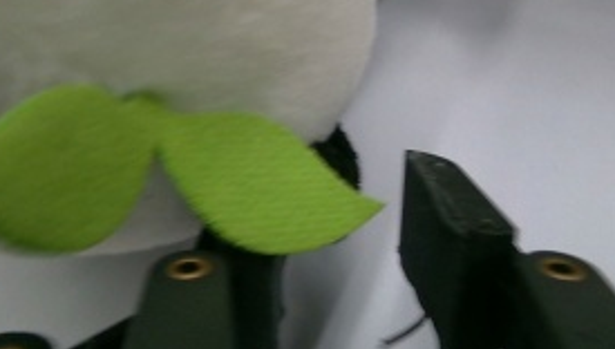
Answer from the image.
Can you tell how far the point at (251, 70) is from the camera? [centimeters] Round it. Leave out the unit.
10
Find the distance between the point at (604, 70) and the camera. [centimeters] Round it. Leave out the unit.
20
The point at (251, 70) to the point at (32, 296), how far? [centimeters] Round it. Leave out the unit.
8
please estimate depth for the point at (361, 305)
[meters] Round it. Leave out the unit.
0.13
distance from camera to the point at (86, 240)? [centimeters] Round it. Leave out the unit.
7
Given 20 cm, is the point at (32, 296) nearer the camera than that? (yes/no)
yes
